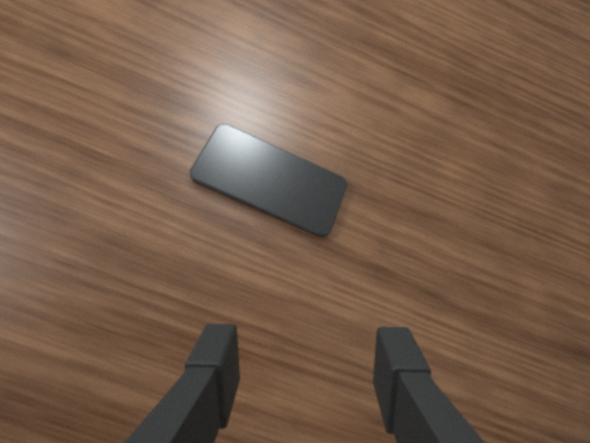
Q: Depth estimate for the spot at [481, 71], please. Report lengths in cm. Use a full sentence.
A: The spot at [481, 71] has a depth from the camera of 43.7 cm.
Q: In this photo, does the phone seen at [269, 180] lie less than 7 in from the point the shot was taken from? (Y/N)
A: N.
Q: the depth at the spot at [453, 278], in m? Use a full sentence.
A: Measured from the camera, the spot at [453, 278] is 0.321 m away.
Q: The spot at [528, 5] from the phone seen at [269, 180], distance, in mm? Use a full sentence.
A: Taking depth into account, the spot at [528, 5] and the phone seen at [269, 180] are 598 mm apart.
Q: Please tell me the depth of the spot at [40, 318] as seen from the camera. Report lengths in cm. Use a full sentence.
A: The range from the camera to the spot at [40, 318] is 24.0 cm.
